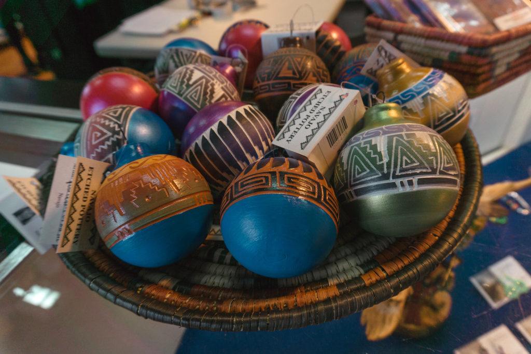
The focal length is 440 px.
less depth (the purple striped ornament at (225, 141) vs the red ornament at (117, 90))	purple striped ornament
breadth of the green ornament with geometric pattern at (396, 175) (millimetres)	78
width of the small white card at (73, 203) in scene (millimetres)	32
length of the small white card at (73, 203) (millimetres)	66
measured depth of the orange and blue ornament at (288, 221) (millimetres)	252
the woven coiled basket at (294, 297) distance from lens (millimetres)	259
